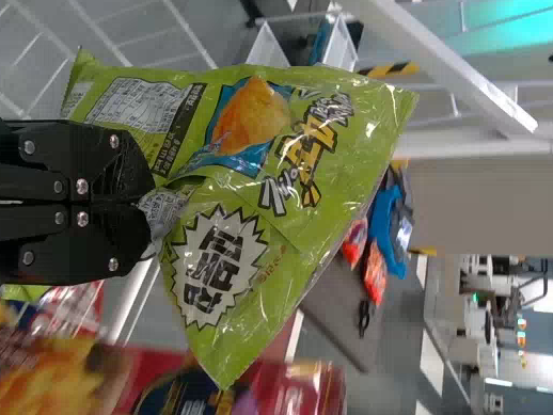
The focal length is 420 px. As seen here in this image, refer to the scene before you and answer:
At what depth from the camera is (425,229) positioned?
6.970 feet

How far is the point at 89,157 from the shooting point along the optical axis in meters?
0.134

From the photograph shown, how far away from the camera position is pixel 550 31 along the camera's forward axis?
156.5 cm

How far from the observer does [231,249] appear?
0.490ft

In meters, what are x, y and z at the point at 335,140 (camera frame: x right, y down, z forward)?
(0.023, -0.026, 0.161)

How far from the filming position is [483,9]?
180.1cm

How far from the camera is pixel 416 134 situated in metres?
0.316

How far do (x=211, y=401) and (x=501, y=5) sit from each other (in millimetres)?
2065

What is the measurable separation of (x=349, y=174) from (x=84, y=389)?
0.617 feet

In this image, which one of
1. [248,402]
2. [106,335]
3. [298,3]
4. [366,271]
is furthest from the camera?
[298,3]

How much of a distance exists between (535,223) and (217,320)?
2.010m

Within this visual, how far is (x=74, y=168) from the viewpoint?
0.128 m

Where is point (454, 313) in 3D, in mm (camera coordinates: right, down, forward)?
(2394, 1427, 5565)

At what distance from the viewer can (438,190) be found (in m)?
1.902

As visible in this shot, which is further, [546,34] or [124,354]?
[546,34]

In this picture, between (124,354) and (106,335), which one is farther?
(106,335)

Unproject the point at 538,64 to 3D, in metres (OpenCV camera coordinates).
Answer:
(1.027, -0.563, 1.580)

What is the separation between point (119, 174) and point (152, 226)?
2.2 cm

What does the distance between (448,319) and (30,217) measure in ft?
19.741

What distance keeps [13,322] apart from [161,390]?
0.108 meters

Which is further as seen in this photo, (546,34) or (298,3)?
(298,3)

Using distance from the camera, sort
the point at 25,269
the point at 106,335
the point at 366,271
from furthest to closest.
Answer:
the point at 366,271 > the point at 106,335 > the point at 25,269

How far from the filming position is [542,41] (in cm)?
157.1
